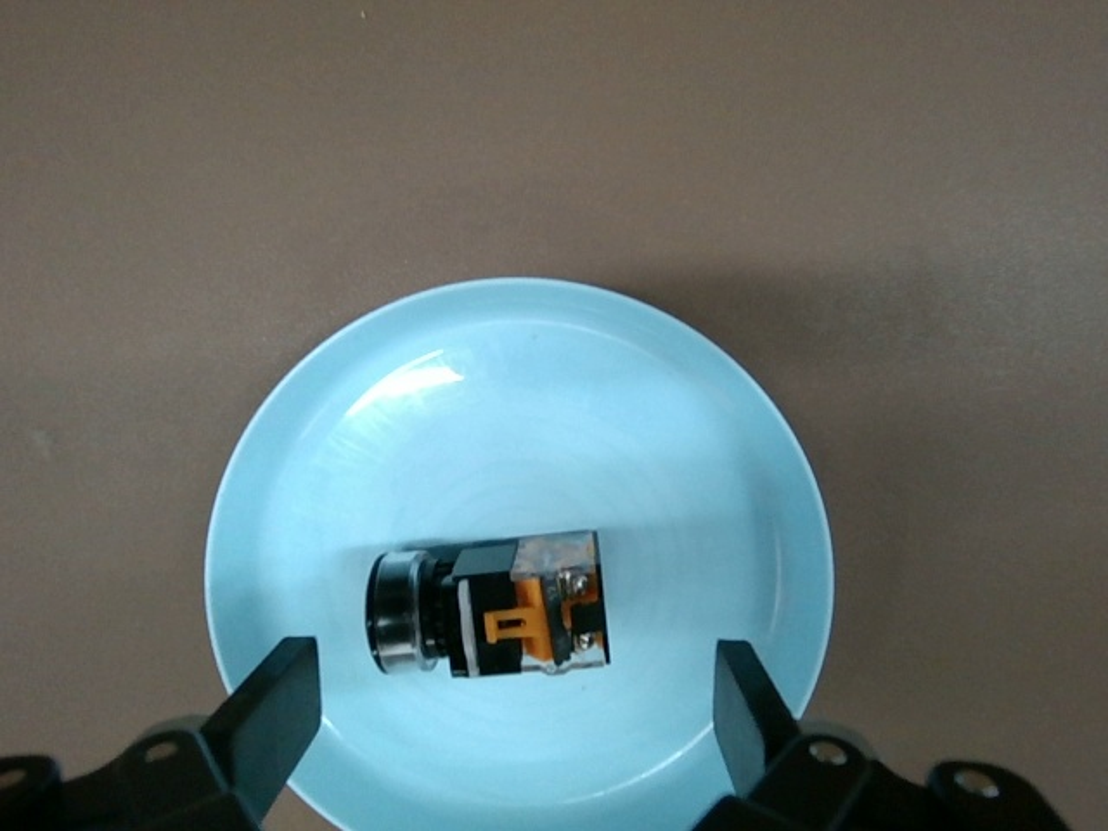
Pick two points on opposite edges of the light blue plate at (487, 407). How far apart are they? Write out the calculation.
Actual size ≈ 18.2 cm
Opposite edges: (208, 554), (830, 554)
Apparent size = 830 − 208 = 622 px
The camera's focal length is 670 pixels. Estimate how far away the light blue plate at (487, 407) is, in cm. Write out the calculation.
Depth = focal length × actual size ÷ apparent size = 670 × 18.2 ÷ 622 = 19.6 cm
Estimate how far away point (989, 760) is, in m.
0.22
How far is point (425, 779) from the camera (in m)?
0.22
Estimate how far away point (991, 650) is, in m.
0.22
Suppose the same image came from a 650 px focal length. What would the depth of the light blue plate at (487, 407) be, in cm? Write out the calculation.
Depth = focal length × actual size ÷ apparent size = 650 × 18.2 ÷ 622 = 19.0 cm
